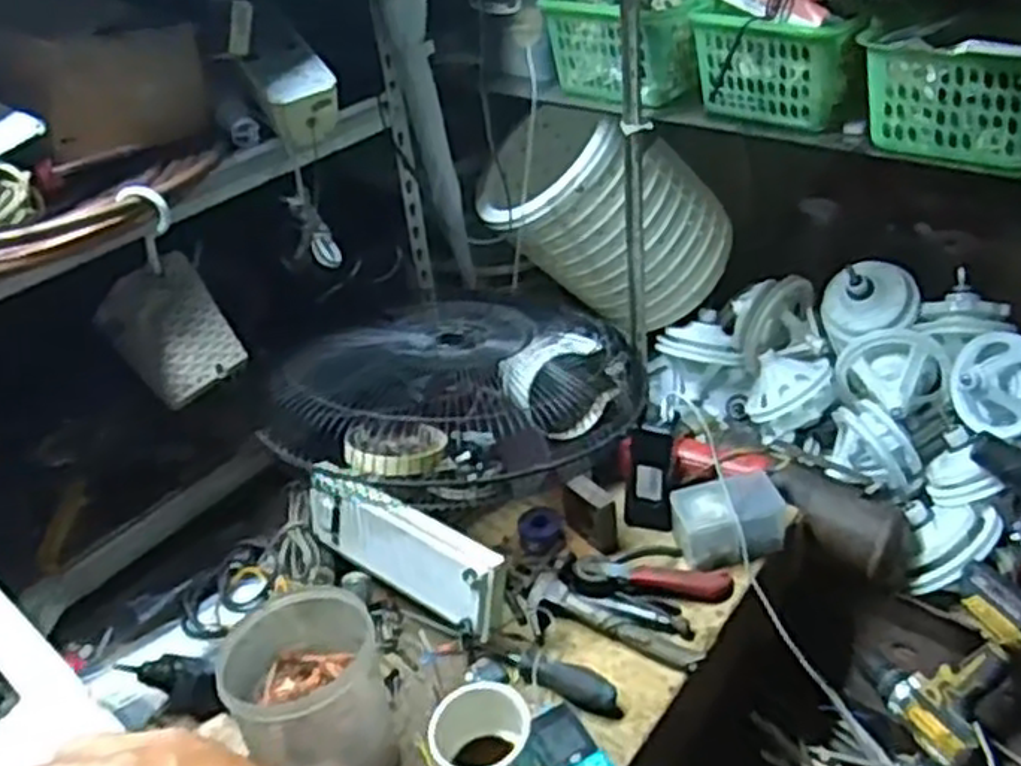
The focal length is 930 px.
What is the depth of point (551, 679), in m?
0.98
